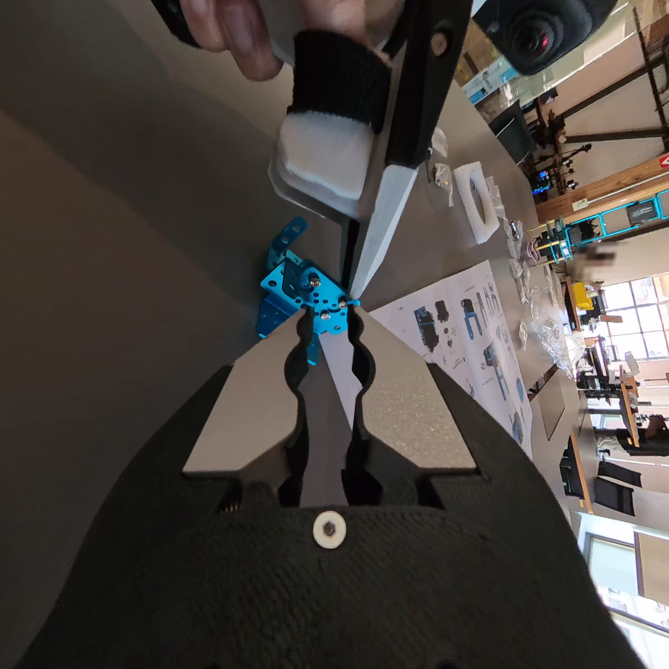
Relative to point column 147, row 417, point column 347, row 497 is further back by 64 mm.
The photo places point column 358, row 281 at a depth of 140 mm.
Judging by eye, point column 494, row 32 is 144 mm from the camera.
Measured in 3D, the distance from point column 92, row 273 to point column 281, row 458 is 103 mm.
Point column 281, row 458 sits 69 mm from the camera.
